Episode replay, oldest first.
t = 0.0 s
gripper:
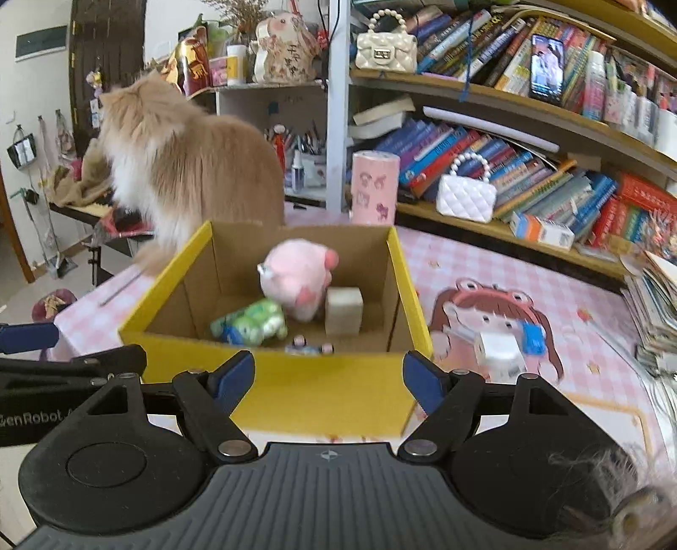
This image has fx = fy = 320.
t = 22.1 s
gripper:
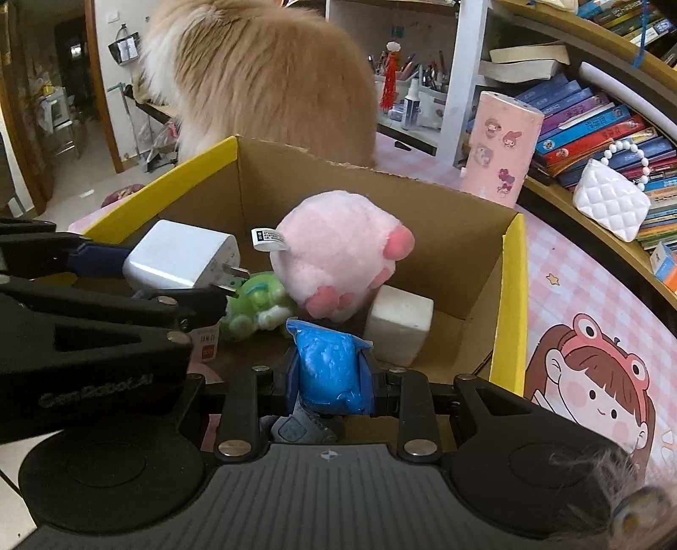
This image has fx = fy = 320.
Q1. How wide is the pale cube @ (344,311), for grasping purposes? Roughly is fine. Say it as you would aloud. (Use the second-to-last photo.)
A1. forty-four millimetres

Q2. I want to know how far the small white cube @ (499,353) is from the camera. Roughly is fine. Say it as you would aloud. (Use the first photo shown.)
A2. three hundred twenty-three millimetres

